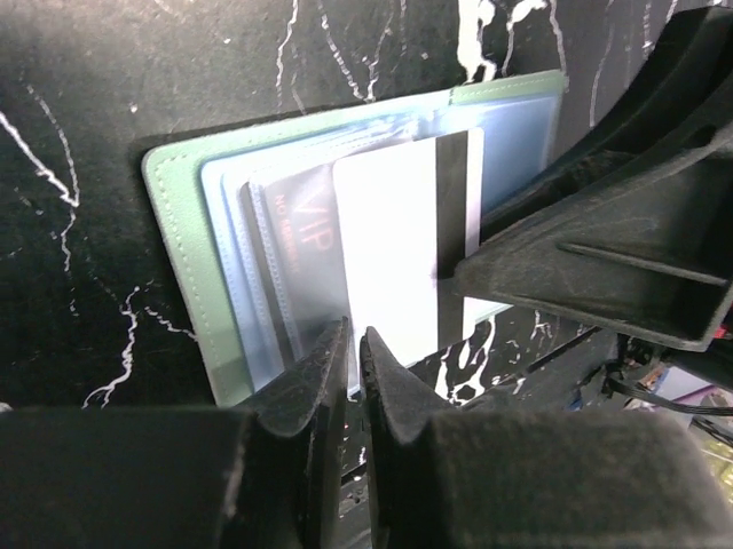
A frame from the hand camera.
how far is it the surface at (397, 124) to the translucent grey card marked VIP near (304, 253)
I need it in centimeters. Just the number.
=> 5.2
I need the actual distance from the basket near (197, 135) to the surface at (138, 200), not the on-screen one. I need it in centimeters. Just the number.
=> Not in this picture.
